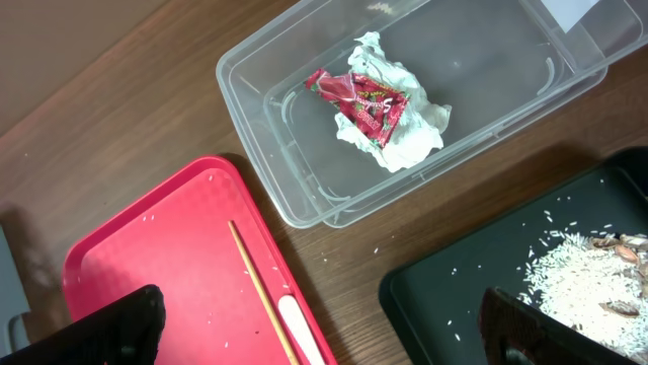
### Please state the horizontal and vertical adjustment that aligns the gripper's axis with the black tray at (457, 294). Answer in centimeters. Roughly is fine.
right 14cm and down 17cm

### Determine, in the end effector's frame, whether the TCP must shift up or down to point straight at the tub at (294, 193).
down

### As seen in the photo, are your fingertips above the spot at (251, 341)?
yes

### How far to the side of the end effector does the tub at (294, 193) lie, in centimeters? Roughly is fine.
left 3cm

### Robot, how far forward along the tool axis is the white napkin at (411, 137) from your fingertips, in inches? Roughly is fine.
9in

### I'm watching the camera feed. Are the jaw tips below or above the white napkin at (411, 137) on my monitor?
below

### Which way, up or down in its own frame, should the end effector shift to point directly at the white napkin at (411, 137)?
down

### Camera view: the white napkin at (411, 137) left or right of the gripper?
right

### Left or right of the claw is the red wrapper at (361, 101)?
right

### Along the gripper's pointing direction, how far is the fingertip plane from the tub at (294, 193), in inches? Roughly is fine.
8in

